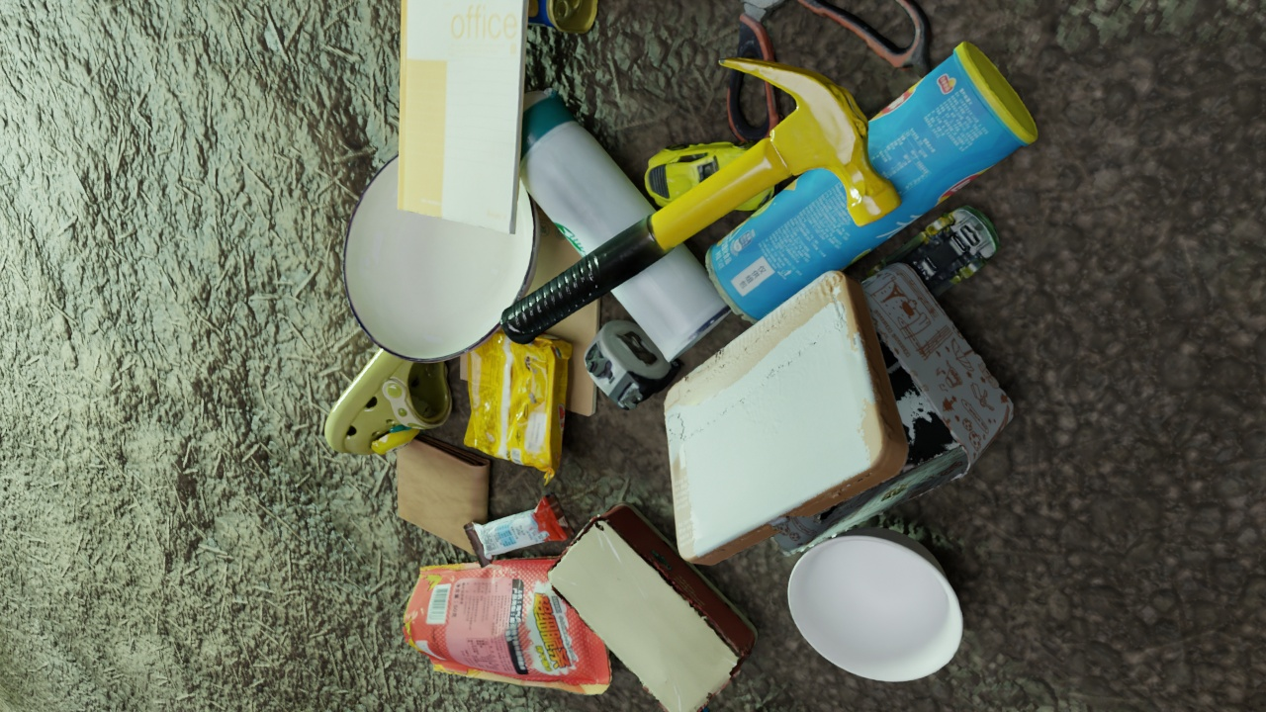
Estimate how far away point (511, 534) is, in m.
0.83
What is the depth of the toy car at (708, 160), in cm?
64.4
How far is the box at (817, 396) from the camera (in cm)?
57.6
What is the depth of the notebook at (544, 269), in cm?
77.7
